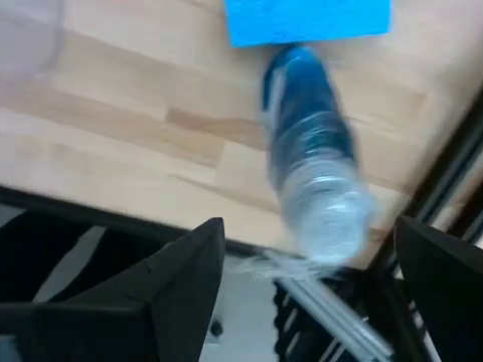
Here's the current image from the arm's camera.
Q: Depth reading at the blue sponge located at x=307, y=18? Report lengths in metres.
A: Close to 0.205 m.
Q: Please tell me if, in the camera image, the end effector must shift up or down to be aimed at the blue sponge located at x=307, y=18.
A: I'd say up.
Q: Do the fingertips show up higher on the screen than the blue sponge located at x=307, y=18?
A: No.
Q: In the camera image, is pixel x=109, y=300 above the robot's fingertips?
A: No.
